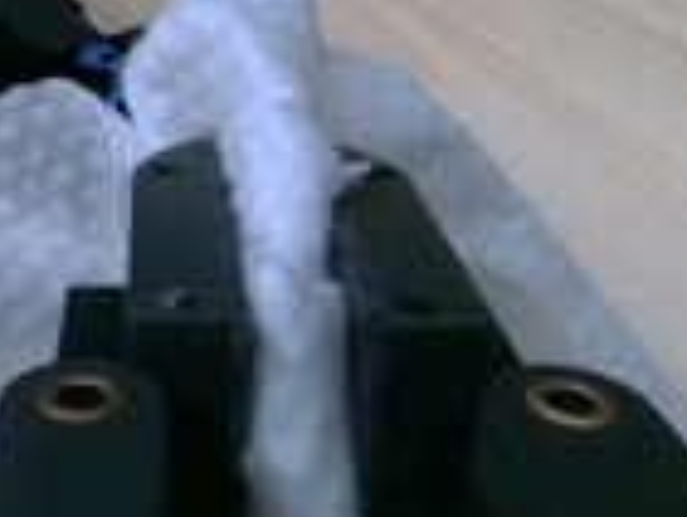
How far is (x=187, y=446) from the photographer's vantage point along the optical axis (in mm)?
77

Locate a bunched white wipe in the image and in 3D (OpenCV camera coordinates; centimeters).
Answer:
[270, 153], at (-0.7, -1.0, 9.8)

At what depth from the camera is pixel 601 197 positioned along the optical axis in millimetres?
187

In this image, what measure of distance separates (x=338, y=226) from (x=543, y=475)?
0.033 metres

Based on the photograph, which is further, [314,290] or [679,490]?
[314,290]

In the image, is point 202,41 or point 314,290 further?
point 202,41

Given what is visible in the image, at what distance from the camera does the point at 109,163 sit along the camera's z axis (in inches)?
4.42

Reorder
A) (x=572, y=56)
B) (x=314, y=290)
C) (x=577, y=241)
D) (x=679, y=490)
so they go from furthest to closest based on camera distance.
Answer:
(x=572, y=56)
(x=577, y=241)
(x=314, y=290)
(x=679, y=490)

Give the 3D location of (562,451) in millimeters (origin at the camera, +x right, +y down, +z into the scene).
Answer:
(13, 11, 68)

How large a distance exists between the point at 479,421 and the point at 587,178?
0.124 metres

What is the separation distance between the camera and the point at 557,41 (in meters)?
0.208

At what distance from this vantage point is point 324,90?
0.119 metres

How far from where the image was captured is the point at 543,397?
7.4 centimetres

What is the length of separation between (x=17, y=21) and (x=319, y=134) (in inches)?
2.60

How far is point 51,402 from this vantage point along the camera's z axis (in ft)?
0.225

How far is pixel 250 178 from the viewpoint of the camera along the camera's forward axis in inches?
3.79

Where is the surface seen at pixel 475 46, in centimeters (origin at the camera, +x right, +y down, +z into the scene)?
(2.5, -4.2, 21.2)
